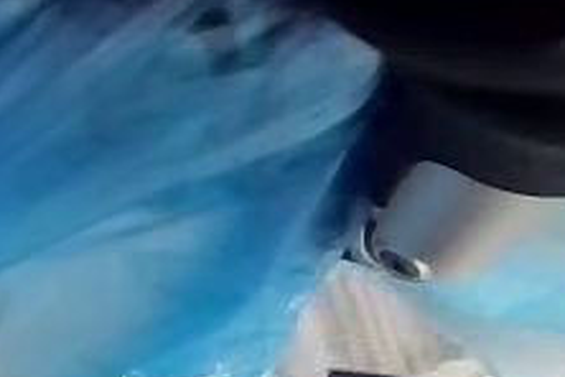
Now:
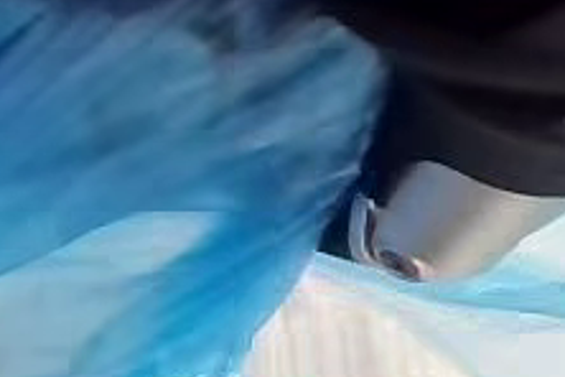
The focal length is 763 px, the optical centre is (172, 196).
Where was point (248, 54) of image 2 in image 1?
moved
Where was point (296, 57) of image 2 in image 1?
moved
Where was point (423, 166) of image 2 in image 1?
on the gripper
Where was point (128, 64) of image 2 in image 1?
moved
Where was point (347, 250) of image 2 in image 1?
on the gripper
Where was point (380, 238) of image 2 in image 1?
on the gripper
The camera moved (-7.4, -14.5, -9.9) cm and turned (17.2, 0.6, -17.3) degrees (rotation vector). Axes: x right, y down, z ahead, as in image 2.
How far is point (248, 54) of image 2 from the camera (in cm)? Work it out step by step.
In image 1: it moved, so can't triangulate
Depth: about 8.8 cm
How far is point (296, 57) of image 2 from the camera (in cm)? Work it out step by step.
In image 1: it moved, so can't triangulate
Depth: about 8.8 cm
